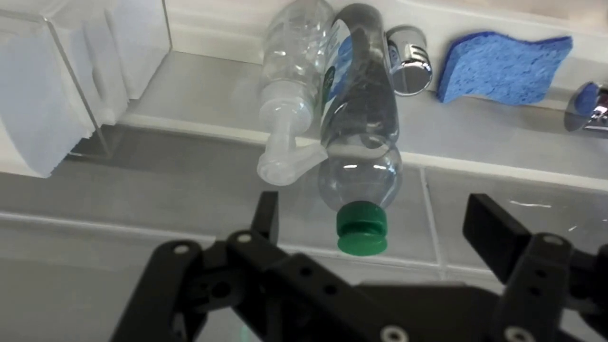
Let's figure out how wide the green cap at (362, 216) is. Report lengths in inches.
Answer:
1.1 inches
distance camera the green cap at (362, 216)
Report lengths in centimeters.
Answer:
19.4 centimeters
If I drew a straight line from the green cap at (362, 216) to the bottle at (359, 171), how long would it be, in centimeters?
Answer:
2.8 centimeters
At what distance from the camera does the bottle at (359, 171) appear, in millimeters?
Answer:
206 millimeters
